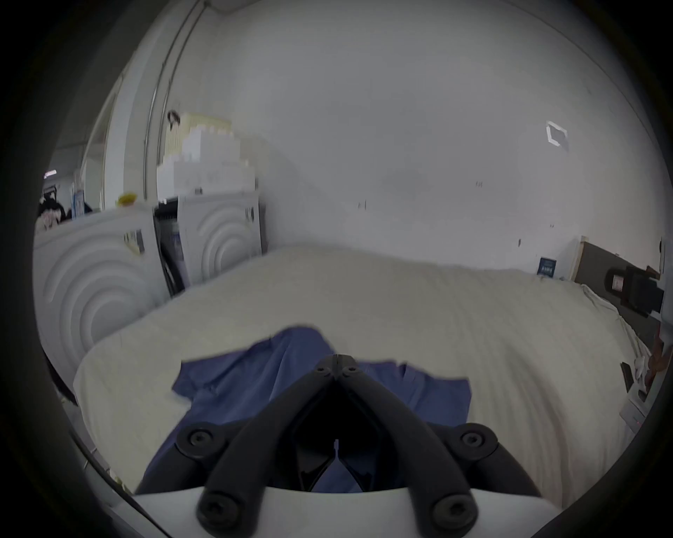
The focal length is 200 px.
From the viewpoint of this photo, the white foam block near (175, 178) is 21 in away.
